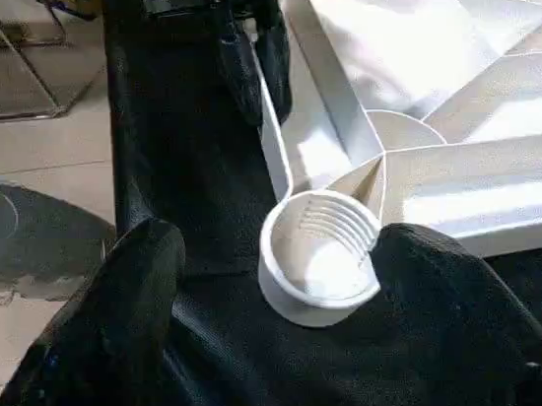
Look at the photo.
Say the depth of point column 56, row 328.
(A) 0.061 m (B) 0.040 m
(A)
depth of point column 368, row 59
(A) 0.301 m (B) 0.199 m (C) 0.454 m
(A)
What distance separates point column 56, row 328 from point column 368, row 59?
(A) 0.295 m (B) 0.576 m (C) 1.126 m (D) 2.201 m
(A)
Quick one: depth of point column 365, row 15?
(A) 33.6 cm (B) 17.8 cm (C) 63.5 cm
(A)
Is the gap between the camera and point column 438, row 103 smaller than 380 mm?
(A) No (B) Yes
(B)
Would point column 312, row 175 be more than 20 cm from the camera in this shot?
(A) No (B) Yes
(B)
